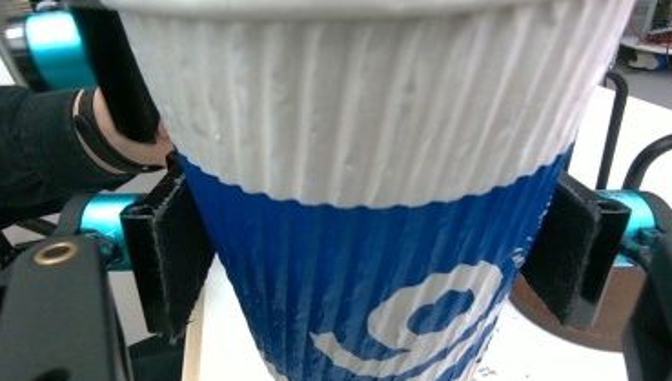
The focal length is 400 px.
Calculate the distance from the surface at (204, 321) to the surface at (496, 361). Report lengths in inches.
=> 7.4 inches
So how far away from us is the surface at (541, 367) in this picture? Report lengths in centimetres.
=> 22.2 centimetres
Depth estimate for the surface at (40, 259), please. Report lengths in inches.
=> 2.5 inches
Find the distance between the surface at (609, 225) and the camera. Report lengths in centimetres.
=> 7.5 centimetres
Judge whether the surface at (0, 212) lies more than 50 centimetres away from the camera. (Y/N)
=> N
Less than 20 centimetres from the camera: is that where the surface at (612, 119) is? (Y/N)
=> N
